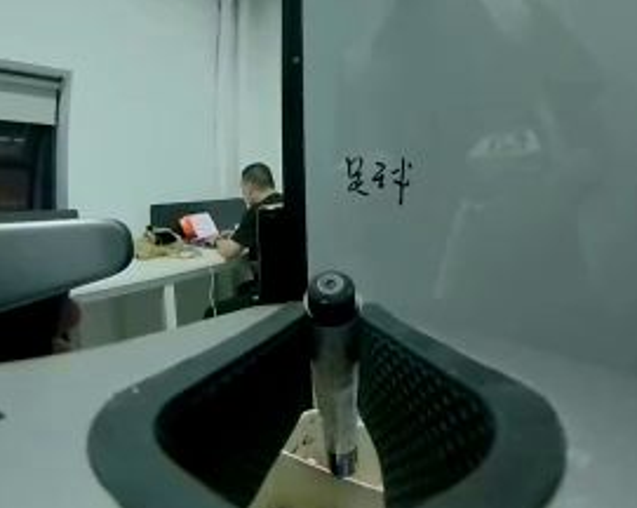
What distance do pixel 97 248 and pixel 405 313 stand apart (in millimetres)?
189

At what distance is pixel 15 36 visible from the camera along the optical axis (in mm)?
1363

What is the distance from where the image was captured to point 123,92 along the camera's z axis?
6.379ft

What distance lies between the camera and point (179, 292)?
91.80 inches

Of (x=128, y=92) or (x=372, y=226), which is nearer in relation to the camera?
(x=372, y=226)

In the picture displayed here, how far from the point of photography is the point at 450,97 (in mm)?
195

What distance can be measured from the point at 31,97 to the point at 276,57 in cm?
170.4

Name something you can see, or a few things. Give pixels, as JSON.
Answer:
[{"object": "whiteboard marker", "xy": [332, 386]}]

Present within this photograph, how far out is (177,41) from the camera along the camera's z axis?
83.88 inches

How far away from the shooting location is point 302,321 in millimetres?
109

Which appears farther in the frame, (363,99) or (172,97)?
(172,97)

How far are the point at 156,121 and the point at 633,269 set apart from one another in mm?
2526

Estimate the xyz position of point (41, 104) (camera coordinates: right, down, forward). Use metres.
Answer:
(-1.669, -0.763, 1.684)

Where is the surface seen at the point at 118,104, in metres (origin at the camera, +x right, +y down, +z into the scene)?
(-1.285, -0.868, 1.946)

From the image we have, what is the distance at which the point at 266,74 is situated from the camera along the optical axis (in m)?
2.458

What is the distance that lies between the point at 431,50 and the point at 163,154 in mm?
2401

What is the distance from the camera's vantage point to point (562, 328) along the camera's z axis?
0.641 feet

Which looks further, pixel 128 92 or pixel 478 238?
pixel 128 92
